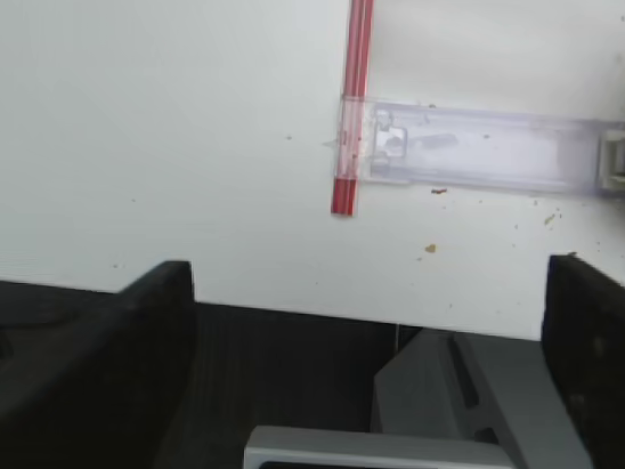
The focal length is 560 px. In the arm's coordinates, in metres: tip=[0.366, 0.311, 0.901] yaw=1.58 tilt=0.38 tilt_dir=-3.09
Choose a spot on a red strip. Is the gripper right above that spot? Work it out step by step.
Red strip: pixel (358, 43)
Where the gripper would land: (370, 229)
Offset right in the picture: about -0.005 m
Offset up in the picture: about 0.087 m
Picture right, in the arm's axes = (cos(yaw), sin(yaw)) = (cos(1.58), sin(1.58)) = (-0.009, 1.000)
Picture up, in the arm's axes = (-sin(yaw), cos(yaw)) = (-1.000, -0.009)
Move = offset right * picture right + offset up * picture up = -0.005 * (-0.009, 1.000) + 0.087 * (-1.000, -0.009) = (-0.087, -0.006) m
Goal = tip + move = (0.366, 0.311) + (-0.087, -0.006) = (0.279, 0.305) m
Distance to move = sqrt((-0.087)^2 + (-0.006)^2) = 0.087 m
Lined up (within 0.02 m)? 0.087 >= 0.02, so no
